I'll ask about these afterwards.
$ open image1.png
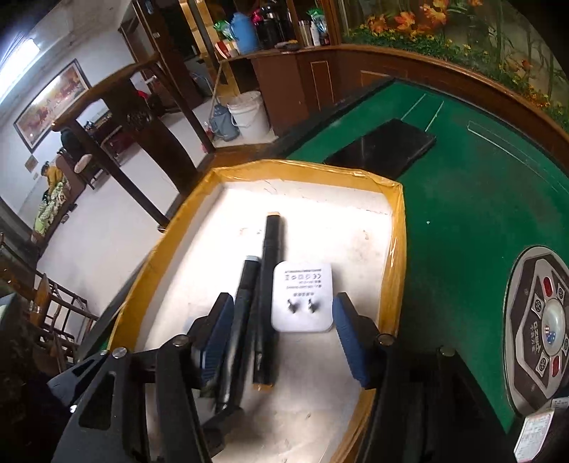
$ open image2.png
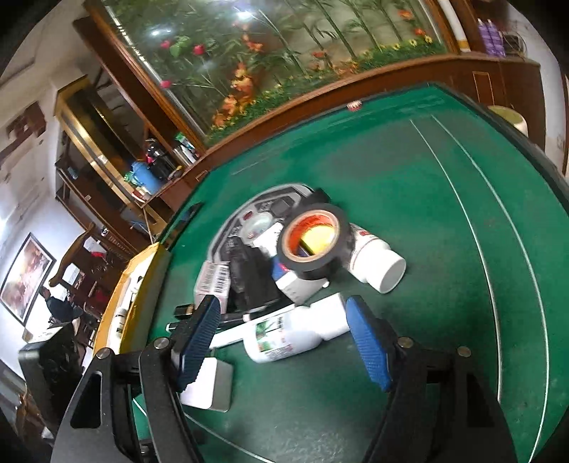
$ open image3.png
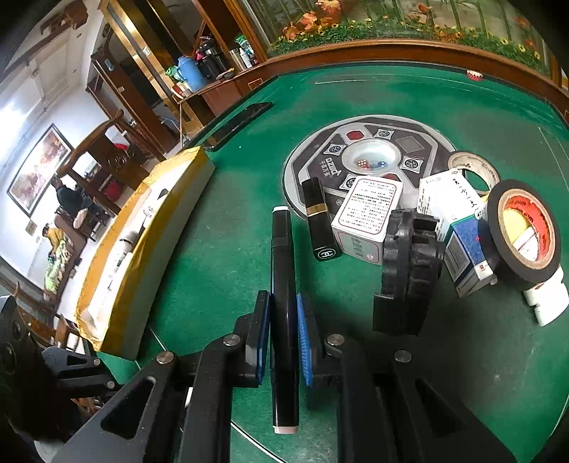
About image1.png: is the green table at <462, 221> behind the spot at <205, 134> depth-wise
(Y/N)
N.
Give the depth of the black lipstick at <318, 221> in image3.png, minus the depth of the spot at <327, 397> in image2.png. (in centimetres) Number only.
4.2
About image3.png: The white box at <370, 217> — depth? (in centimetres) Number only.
12.4
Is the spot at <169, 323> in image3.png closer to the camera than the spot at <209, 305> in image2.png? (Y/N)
N.
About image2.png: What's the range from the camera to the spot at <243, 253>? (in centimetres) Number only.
17.1
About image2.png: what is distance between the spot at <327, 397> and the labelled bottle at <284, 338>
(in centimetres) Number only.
5.3
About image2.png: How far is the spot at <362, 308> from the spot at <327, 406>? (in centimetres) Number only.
8.1
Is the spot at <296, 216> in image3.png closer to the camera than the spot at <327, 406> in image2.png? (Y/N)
N.
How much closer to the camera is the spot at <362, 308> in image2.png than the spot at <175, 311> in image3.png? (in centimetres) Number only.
8.7
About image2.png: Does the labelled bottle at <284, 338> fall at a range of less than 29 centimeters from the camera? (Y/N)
Y.
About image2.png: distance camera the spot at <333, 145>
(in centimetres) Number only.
36.2
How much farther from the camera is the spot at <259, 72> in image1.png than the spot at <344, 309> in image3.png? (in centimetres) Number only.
103.9
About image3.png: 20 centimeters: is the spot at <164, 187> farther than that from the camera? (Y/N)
Y.
